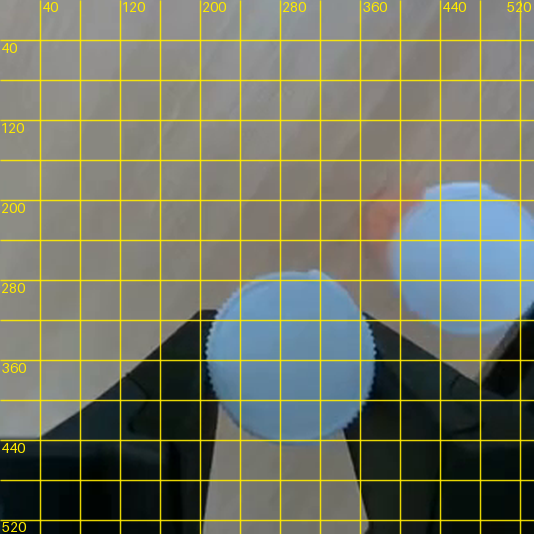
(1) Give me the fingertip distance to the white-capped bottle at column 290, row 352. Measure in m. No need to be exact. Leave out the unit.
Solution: 0.03
